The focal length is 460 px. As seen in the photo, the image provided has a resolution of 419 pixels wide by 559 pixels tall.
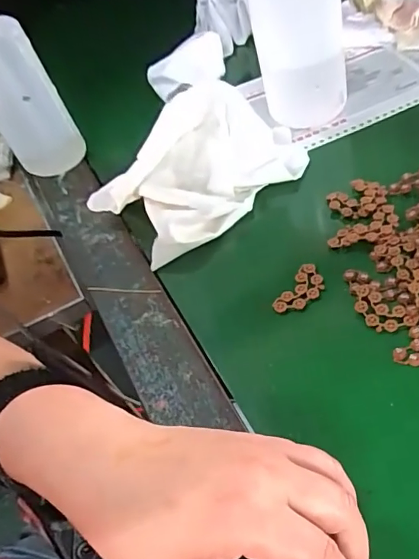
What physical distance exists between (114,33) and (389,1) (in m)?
0.479

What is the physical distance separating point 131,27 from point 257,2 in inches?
20.07

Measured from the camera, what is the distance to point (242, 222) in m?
0.412

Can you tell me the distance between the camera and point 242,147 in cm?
44.8

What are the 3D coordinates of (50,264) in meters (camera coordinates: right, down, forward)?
(-0.164, -0.001, 0.583)

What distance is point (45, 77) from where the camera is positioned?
1.607 feet

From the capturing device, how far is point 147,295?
370 millimetres

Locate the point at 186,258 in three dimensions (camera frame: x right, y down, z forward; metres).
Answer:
(-0.013, -0.009, 0.400)

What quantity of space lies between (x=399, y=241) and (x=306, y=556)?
0.823ft

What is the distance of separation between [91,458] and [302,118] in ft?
1.330

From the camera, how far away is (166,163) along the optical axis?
17.33 inches

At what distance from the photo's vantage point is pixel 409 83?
49.1 cm

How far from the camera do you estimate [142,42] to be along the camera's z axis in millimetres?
918

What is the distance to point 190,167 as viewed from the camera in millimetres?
447

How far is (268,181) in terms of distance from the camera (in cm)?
43.2

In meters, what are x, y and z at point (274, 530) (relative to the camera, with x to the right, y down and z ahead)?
(0.023, 0.095, 0.155)
